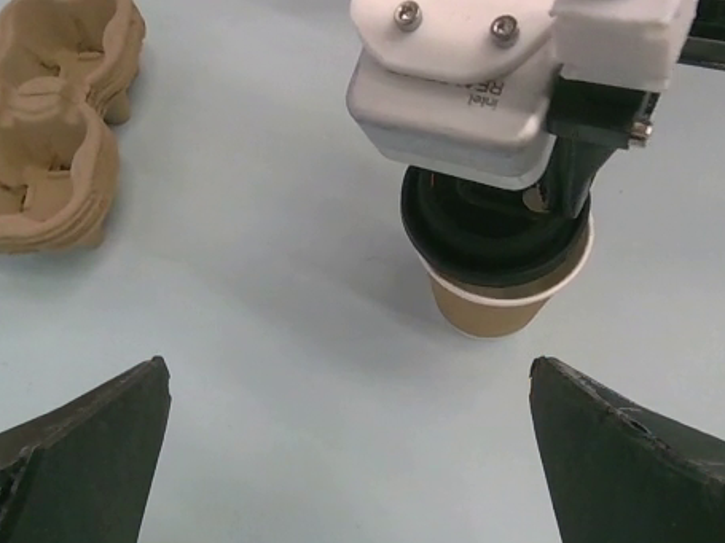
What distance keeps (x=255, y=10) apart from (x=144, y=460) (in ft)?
1.526

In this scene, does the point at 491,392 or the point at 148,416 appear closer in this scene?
the point at 148,416

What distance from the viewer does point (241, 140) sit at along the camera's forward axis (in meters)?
0.461

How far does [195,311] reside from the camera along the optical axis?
1.327 feet

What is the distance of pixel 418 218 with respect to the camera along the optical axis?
301 mm

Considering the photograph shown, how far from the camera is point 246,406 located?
0.373 metres

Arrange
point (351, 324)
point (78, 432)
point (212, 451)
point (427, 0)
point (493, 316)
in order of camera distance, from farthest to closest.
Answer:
point (351, 324) > point (212, 451) > point (493, 316) > point (427, 0) > point (78, 432)

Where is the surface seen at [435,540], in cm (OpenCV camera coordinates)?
(4.0, 14.7, 33.1)

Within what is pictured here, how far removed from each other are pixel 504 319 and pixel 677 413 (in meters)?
0.115

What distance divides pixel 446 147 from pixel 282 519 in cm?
27.5

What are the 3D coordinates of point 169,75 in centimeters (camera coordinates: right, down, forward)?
(-15.2, -15.4, 49.6)

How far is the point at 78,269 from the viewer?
42.7 centimetres

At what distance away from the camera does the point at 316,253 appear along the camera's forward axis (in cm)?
41.5

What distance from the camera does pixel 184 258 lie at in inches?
16.63

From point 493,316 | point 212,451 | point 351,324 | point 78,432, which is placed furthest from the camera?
point 351,324

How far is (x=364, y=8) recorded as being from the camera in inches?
5.15

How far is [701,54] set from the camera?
0.160 meters

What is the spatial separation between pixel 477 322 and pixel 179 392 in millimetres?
187

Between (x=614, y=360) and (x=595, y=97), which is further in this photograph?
(x=614, y=360)

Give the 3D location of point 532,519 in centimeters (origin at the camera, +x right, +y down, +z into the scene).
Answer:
(9.3, 13.5, 33.1)

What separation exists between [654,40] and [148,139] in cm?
42.9

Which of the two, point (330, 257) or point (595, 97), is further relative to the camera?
point (330, 257)

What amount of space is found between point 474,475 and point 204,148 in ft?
0.970
